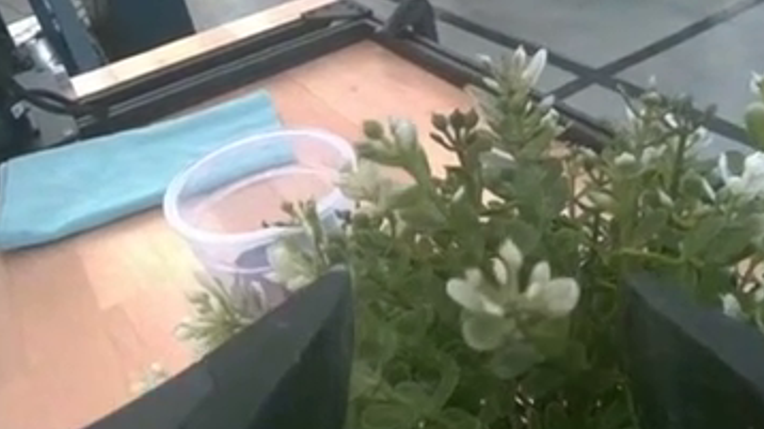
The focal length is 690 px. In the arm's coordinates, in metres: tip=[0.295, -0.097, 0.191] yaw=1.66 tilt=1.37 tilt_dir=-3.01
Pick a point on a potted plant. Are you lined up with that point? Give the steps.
Potted plant: at (444, 261)
Spot straight below the gripper: (512, 418)
Gap right in the image ≈ -0.009 m
Gap up in the image ≈ 0.022 m
Image right, in the arm's axes = (cos(yaw), sin(yaw)) = (cos(1.66), sin(1.66)) = (-0.089, 0.996)
Image up, in the arm's axes = (-sin(yaw), cos(yaw)) = (-0.996, -0.089)
Move = gap right × image right + gap up × image up = -0.009 × (-0.089, 0.996) + 0.022 × (-0.996, -0.089) = (-0.021, -0.011) m
Target = tip + move = (0.295, -0.097) + (-0.021, -0.011) = (0.274, -0.108) m
Distance to move = √((-0.021)² + (-0.011)²) = 0.024 m
Lined up (within 0.02 m)? 0.024 ≥ 0.02, so no
